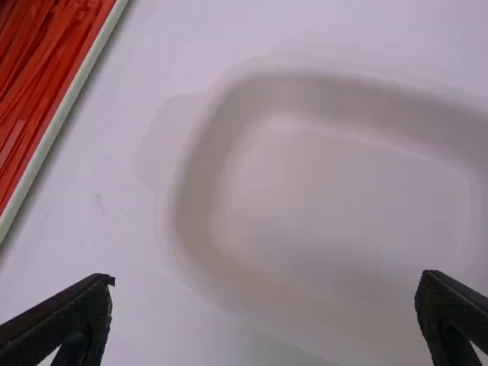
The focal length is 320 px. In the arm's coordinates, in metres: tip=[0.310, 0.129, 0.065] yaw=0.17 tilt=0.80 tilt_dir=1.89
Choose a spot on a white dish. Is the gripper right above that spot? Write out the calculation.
White dish: pixel (329, 201)
Spot straight below the gripper: (291, 288)
Offset right in the image ~ 0.024 m
Offset up in the image ~ 0.051 m
Image right, in the arm's axes = (cos(yaw), sin(yaw)) = (cos(0.17), sin(0.17)) = (0.986, 0.169)
Image up, in the arm's axes = (-sin(yaw), cos(yaw)) = (-0.169, 0.986)
Move = offset right * image right + offset up * image up = 0.024 * (0.986, 0.169) + 0.051 * (-0.169, 0.986) = (0.015, 0.054) m
Target = tip + move = (0.310, 0.129) + (0.015, 0.054) = (0.325, 0.183) m
Distance to move = sqrt(0.015**2 + 0.054**2) = 0.056 m
Lined up (within 0.02 m)? 0.056 >= 0.02, so no
